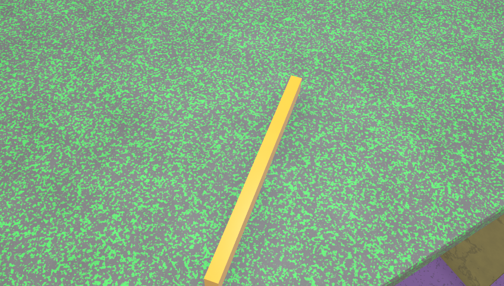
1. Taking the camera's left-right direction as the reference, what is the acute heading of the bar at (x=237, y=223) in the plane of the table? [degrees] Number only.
71
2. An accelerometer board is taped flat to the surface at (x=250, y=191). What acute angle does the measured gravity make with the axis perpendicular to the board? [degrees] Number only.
0
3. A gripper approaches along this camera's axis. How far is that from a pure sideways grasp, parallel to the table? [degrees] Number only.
52
